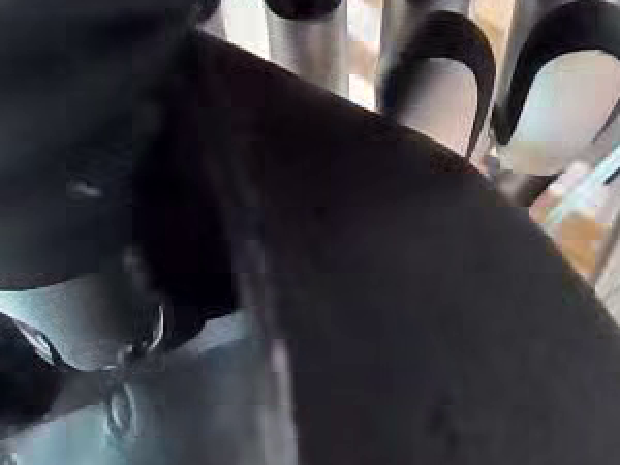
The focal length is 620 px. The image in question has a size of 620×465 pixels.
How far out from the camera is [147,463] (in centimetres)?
11.1

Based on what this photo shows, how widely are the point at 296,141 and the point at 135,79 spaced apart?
2.1cm

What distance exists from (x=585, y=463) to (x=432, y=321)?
0.071 ft

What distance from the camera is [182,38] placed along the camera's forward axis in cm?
6.4

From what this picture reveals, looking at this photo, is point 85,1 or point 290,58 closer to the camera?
point 85,1

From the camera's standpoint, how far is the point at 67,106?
53 millimetres

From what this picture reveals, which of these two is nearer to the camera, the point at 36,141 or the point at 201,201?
the point at 36,141

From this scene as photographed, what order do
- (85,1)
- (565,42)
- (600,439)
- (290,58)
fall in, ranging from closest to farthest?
(85,1) < (600,439) < (565,42) < (290,58)

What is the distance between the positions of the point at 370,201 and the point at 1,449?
11.9 cm

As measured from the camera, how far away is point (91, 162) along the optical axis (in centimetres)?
6.1

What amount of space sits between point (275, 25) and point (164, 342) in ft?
0.197

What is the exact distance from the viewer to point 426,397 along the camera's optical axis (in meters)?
0.060

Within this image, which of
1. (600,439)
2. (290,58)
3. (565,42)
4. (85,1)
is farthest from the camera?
(290,58)

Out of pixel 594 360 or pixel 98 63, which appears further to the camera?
pixel 594 360

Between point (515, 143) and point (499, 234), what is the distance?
0.042 m

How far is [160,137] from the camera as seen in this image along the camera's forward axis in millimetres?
68

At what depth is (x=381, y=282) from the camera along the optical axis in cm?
6.6

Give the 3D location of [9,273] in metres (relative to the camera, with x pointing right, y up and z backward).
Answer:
(-0.033, -0.005, -0.070)

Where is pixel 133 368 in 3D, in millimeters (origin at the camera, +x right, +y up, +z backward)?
(-32, -25, -115)

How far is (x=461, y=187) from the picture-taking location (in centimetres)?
7.9

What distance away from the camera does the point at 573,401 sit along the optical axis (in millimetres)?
69

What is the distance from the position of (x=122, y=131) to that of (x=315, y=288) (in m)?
0.024

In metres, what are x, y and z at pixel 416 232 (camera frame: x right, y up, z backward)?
(0.012, 0.000, -0.072)
